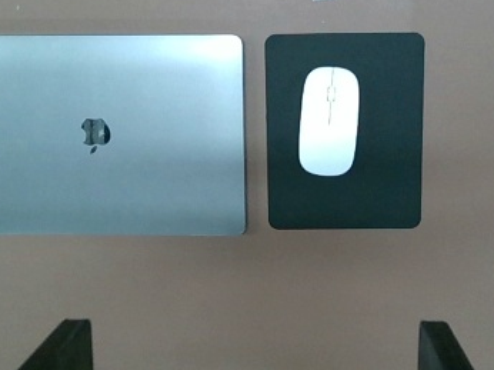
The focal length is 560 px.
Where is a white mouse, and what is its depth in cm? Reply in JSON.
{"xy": [330, 110], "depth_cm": 57.7}
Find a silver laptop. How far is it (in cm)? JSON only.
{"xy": [92, 133], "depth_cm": 57.6}
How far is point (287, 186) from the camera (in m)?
0.590
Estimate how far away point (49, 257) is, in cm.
60.6
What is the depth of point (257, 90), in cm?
57.6
